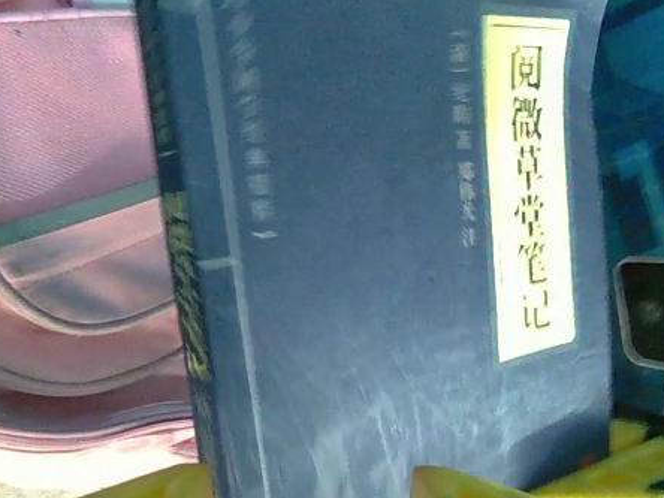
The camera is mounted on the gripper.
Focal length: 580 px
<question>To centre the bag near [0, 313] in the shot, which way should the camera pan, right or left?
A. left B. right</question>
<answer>A</answer>
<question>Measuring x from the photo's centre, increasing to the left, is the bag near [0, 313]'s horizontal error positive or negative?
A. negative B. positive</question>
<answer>B</answer>
